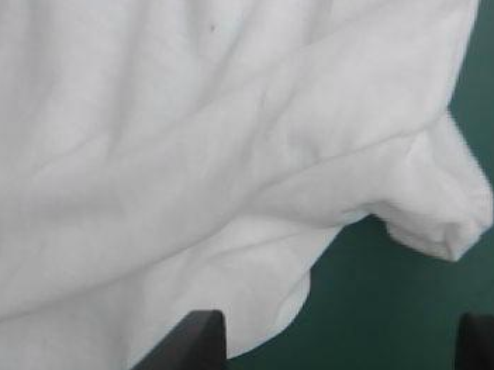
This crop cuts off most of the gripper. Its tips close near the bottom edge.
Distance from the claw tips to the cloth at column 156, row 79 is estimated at 138 mm.
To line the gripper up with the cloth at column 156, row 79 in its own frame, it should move 59 mm left and 23 mm up.
